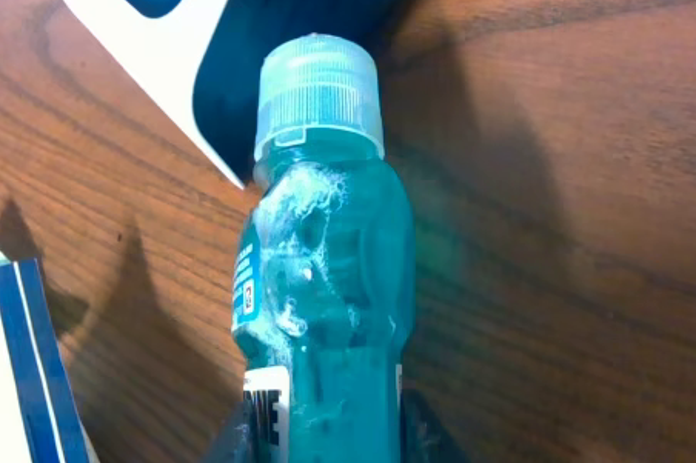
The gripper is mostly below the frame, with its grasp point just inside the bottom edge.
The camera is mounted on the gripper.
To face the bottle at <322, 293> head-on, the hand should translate 0.00 metres to the right and 0.03 metres up.
